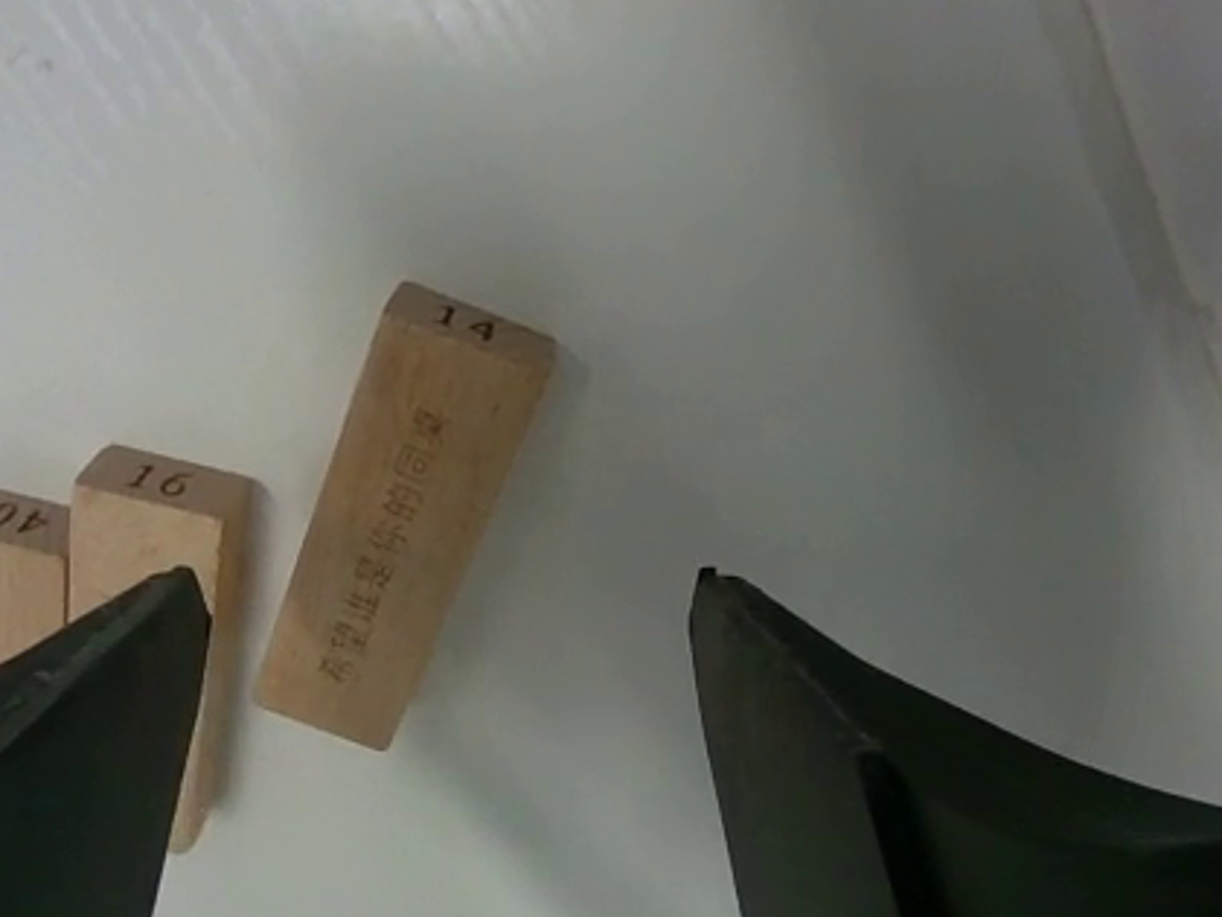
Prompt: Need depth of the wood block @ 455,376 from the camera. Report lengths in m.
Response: 0.157 metres

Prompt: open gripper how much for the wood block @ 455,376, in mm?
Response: 23 millimetres

